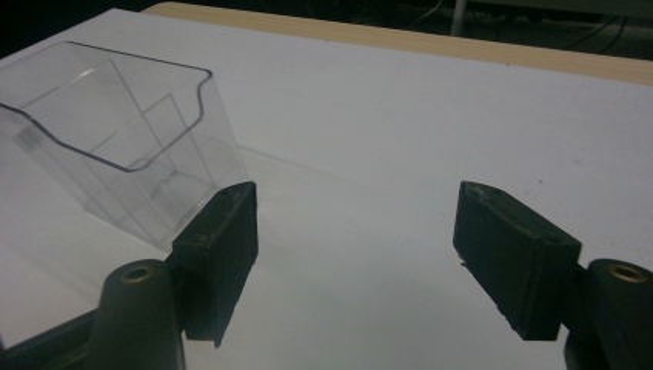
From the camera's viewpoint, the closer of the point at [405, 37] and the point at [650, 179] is the point at [650, 179].
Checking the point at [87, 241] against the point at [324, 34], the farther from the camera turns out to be the point at [324, 34].
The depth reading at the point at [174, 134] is 208 mm.
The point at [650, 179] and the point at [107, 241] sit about 364 mm from each other.
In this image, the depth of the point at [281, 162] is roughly 262 mm.
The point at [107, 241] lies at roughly 226 mm from the camera.
